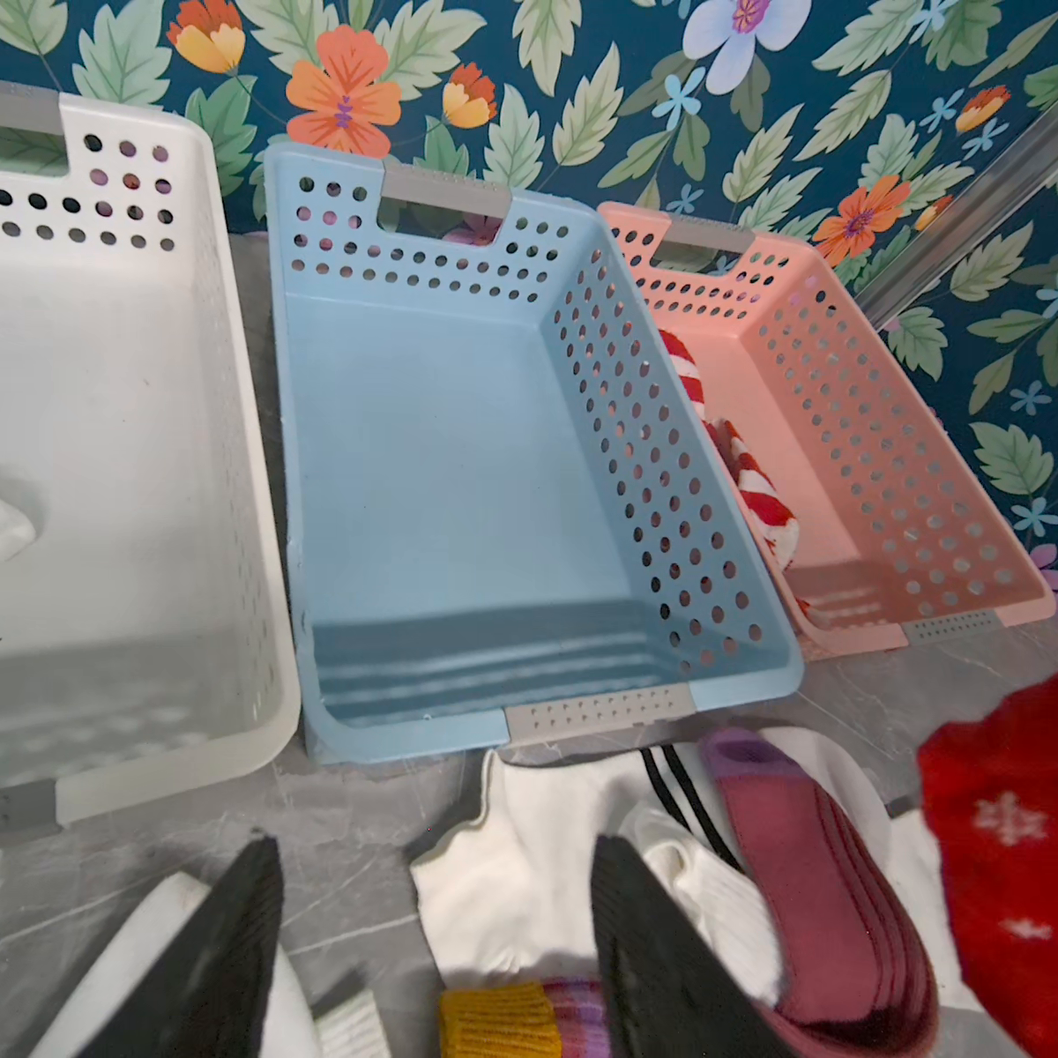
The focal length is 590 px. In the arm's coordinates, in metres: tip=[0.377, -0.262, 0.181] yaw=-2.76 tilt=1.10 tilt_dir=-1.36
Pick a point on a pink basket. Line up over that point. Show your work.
Pink basket: pixel (913, 567)
Where the gripper would land: (306, 926)
Error right in the image ≈ 0.374 m
Error up in the image ≈ 0.195 m
Image right, in the arm's axes = (cos(yaw), sin(yaw)) = (cos(-2.76), sin(-2.76)) = (-0.928, -0.372)
Image up, in the arm's axes = (-sin(yaw), cos(yaw)) = (0.372, -0.928)
Move = error right · image right + error up · image up = 0.374 · (-0.928, -0.372) + 0.195 · (0.372, -0.928) = (-0.275, -0.320) m
Target = tip + move = (0.377, -0.262) + (-0.275, -0.320) = (0.102, -0.582) m
Distance to move = √((-0.275)² + (-0.320)²) = 0.422 m
Lined up before moving (within 0.02 m)? 0.422 ≥ 0.02, so no
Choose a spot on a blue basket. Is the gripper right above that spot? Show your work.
Blue basket: pixel (532, 589)
Where the gripper would land: (306, 926)
Error right in the image ≈ 0.102 m
Error up in the image ≈ 0.149 m
Image right, in the arm's axes = (cos(yaw), sin(yaw)) = (cos(-2.76), sin(-2.76)) = (-0.928, -0.372)
Image up, in the arm's axes = (-sin(yaw), cos(yaw)) = (0.372, -0.928)
Move = error right · image right + error up · image up = 0.102 · (-0.928, -0.372) + 0.149 · (0.372, -0.928) = (-0.039, -0.176) m
Target = tip + move = (0.377, -0.262) + (-0.039, -0.176) = (0.338, -0.438) m
Distance to move = √((-0.039)² + (-0.176)²) = 0.180 m
Lined up (within 0.02 m)? 0.180 ≥ 0.02, so no
